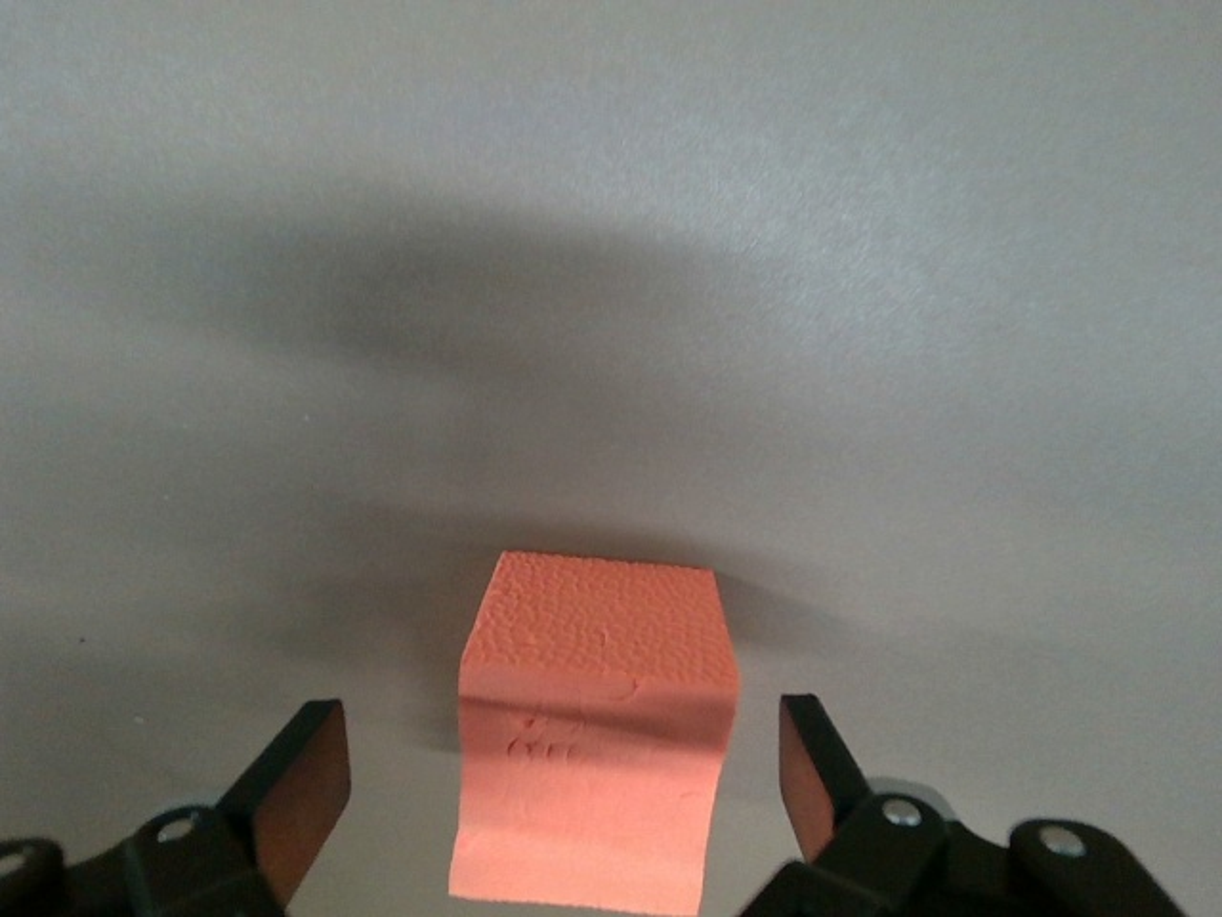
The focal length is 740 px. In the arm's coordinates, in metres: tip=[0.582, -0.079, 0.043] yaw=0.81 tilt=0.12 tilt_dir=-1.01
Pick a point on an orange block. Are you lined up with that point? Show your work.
Orange block: at (598, 747)
Where the gripper would land: (567, 730)
Gap right in the image ≈ 0.008 m
Gap up in the image ≈ 0.005 m, after correcting for the viewing angle (in raw pixels, the point is below the landing spot)
Image right, in the arm's axes = (cos(yaw), sin(yaw)) = (cos(0.81), sin(0.81)) = (0.689, 0.724)
Image up, in the arm's axes = (-sin(yaw), cos(yaw)) = (-0.724, 0.689)
Move = gap right · image right + gap up · image up = 0.008 · (0.689, 0.724) + 0.005 · (-0.724, 0.689) = (0.002, 0.009) m
New position = tip + move = (0.582, -0.079) + (0.002, 0.009) = (0.584, -0.070) m
Length of the move = √(0.002² + 0.009²) = 0.009 m
Lined up (within 0.02 m)? 0.009 < 0.02, so yes
